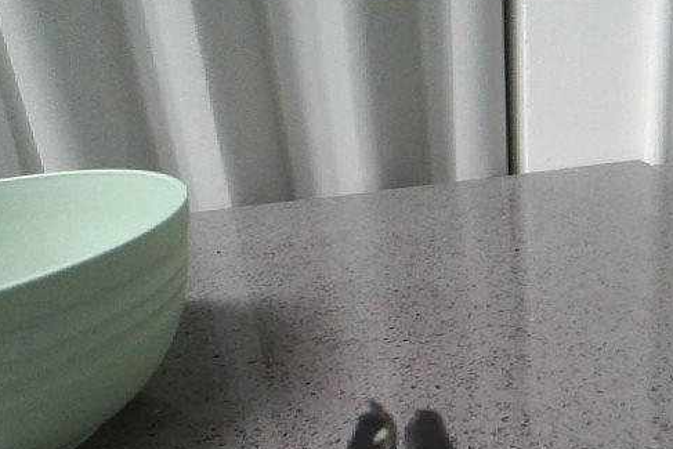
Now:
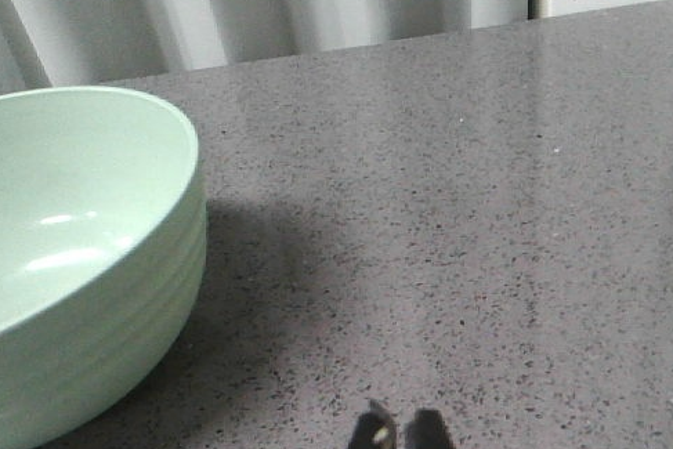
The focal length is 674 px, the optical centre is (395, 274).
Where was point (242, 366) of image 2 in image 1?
[208, 426]
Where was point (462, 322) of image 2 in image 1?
[437, 387]
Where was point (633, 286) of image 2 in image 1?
[610, 356]
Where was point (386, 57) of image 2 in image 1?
[376, 200]
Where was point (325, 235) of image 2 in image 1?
[306, 323]
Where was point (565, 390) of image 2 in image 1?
[542, 439]
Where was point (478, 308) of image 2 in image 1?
[455, 376]
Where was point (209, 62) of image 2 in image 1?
[213, 206]
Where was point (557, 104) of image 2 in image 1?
[534, 228]
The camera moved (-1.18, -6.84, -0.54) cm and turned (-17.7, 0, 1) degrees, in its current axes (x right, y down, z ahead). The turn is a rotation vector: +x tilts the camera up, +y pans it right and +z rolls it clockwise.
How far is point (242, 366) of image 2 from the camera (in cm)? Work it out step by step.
Same point in image 1: (208, 426)
Lens distortion: small
Without the rotation = (208, 426) rotated by (17.7, 0, -1) degrees = (213, 218)
Disparity in y = 218 - 366 = -148 px
Pixels from centre = 218 - 274 = -56 px
Depth = (focal length * move down - pixels from centre * move ahead) / disparity = (674 * (-6.84) - (-56) * (-0.54)) / (-148) = (-4610.16 - 30.24) / (-148) = -4640.4 / (-148) = 31.4 cm
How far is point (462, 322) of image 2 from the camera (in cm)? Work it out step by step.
Same point in image 1: (437, 387)
Lens distortion: small
Without the rotation = (437, 387) rotated by (17.7, 0, -1) degrees = (437, 176)
Disparity in y = 176 - 322 = -146 px
Pixels from centre = 176 - 274 = -98 px
Depth = (focal length * move down - pixels from centre * move ahead) / disparity = (674 * (-6.84) - (-98) * (-0.54)) / (-146) = (-4610.16 - 52.92) / (-146) = -4663.08 / (-146) = 31.9 cm
